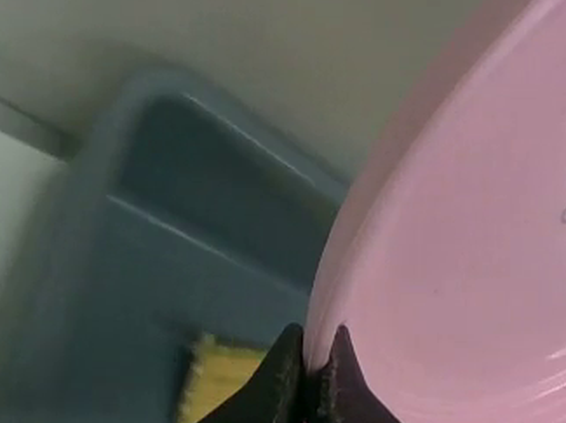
distance camera the spot at pixel (277, 124)
I need it in millimetres. 477 mm
More than 100 mm between the camera and the spot at pixel (511, 171)? yes
how far away is the spot at pixel (406, 261) from the camera in this shot
I need it in millimetres. 146 mm
which one is more distant the spot at pixel (223, 284) or the spot at pixel (80, 14) the spot at pixel (223, 284)
